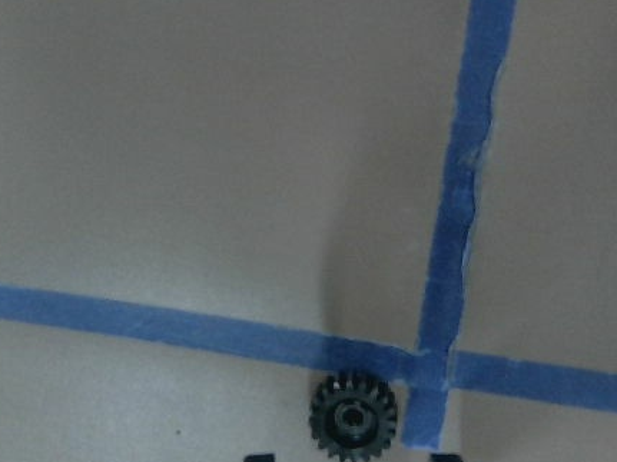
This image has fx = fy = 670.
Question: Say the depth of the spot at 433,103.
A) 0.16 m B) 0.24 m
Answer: A

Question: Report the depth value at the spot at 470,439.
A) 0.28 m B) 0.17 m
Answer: B

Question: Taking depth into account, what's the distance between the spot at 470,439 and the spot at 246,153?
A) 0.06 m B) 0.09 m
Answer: B

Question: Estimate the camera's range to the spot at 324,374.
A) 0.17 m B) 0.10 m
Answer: A

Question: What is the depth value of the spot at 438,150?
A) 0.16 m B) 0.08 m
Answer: A

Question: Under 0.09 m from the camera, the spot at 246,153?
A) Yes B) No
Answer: B

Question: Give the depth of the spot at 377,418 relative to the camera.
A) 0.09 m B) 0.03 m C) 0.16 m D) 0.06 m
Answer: C

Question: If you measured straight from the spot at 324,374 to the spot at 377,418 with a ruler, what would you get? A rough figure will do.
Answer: 0.02 m

